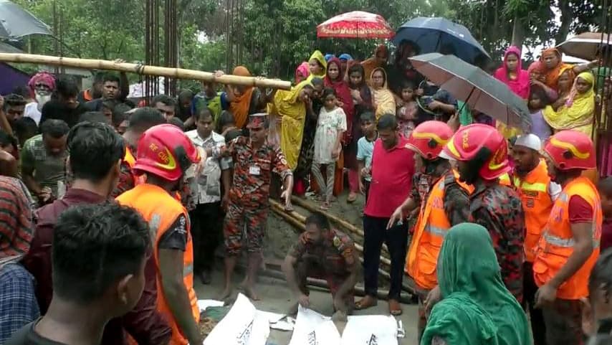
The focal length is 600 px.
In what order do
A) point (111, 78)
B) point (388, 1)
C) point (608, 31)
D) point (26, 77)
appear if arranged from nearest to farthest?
1. point (608, 31)
2. point (111, 78)
3. point (26, 77)
4. point (388, 1)

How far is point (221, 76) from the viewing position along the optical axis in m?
4.75

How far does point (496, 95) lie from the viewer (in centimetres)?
481

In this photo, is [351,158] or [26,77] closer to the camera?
[351,158]

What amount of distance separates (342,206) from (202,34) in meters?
15.5

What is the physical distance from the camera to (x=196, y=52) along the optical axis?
2030cm

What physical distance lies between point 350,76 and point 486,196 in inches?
185

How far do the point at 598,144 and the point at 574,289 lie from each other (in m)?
2.06

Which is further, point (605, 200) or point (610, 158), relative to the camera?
point (610, 158)

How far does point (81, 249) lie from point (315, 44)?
45.6 ft

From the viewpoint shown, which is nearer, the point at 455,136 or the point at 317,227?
the point at 455,136

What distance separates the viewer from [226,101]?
7.21 m

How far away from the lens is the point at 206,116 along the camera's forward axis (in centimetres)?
607

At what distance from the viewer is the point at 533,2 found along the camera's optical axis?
10633 mm

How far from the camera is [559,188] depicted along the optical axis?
13.9 feet

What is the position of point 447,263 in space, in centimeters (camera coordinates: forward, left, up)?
(253, -60, -39)

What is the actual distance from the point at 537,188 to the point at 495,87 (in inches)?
40.2

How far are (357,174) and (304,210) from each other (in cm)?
89

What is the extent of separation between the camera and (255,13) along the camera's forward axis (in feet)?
48.6

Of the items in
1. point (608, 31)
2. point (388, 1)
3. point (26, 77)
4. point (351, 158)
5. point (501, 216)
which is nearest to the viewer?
point (501, 216)

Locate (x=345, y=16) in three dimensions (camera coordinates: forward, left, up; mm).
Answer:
(10297, -686, 2695)

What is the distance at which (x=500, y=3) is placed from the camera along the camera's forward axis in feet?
38.4

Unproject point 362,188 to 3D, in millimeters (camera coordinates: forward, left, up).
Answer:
(7734, -729, -204)
